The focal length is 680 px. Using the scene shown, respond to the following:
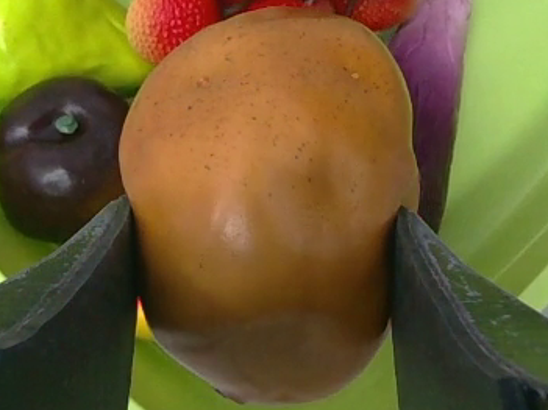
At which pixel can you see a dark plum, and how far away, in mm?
(56,155), 251 mm

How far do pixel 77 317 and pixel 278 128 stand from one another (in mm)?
49

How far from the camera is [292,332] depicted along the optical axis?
4.95 inches

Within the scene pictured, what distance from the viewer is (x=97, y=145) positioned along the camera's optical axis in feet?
0.838

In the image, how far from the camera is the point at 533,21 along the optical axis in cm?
32.8

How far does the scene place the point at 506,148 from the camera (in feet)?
1.021

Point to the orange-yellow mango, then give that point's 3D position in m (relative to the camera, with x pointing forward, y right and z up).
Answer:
(267, 189), at (0.119, -0.001, 0.003)

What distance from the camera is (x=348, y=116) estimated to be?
0.421ft

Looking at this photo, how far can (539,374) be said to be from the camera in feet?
0.212

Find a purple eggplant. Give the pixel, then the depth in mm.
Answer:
(434, 64), 280 mm

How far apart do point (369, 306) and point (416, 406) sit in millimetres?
24

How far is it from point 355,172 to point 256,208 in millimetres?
21

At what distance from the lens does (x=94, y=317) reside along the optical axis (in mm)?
102

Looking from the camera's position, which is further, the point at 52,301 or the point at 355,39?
the point at 355,39

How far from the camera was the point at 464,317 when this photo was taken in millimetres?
87

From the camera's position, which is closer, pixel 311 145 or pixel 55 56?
pixel 311 145

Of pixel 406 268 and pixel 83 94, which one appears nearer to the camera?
pixel 406 268

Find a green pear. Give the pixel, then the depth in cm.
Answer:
[25,17], 26.1 cm

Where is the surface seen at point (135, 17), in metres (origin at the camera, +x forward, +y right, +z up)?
(0.255, -0.053, 0.072)

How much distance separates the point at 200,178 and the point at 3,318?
45 mm

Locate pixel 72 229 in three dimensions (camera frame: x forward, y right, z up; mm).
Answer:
(264, -77, -9)
